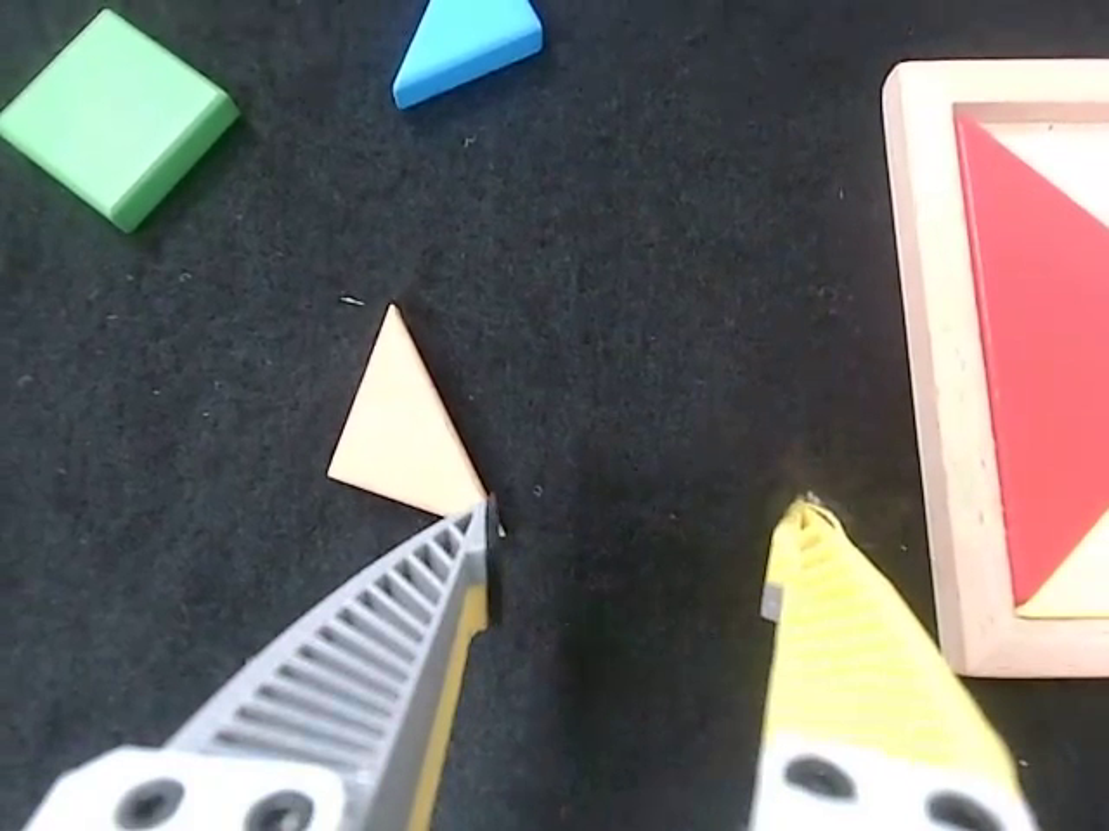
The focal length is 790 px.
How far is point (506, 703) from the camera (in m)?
0.142
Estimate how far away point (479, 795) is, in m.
0.139
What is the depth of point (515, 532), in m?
0.149
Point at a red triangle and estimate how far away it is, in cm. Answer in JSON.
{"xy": [1037, 246], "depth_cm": 15.1}
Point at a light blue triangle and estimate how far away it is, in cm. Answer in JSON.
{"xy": [468, 38], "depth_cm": 16.5}
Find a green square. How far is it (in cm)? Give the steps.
Location: (116, 120)
Edge pixels: (53, 60), (181, 177)
Size in pixels = √((181 − 53)² + (177 − 60)²) = 173 px
Physical size ≈ 3.6 cm
Depth = focal length × physical size / size in pixels = 790 × 3.6 / 173 = 16.4 cm
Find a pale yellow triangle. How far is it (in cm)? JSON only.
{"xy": [399, 450], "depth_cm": 14.5}
